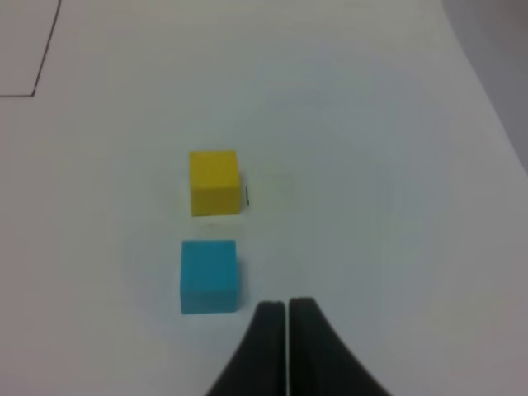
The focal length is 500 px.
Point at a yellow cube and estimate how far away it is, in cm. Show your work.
Pixel: (215, 179)
Endpoints: (213, 151), (216, 215)
Size in pixels = √((216 − 213)² + (215 − 151)²) = 64 px
Real size ≈ 5.2 cm
Depth = focal length × real size / size in pixels = 500 × 5.2 / 64 = 40.6 cm
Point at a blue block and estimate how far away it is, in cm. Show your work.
Pixel: (209, 266)
Endpoints: (209, 241), (209, 313)
Size in pixels = 313 − 241 = 72 px
Real size ≈ 5.2 cm
Depth = focal length × real size / size in pixels = 500 × 5.2 / 72 = 36.1 cm
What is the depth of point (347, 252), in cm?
40.1
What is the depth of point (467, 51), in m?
0.590
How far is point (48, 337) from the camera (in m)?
0.340
